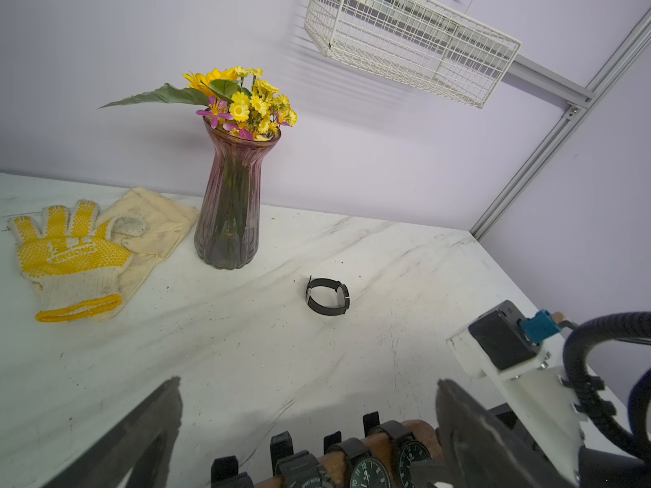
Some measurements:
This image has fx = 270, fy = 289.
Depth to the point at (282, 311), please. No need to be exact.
43 cm

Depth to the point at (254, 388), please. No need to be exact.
33 cm

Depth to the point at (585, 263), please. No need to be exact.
67 cm

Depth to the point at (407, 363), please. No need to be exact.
44 cm

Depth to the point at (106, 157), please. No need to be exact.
47 cm

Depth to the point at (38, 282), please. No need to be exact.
31 cm

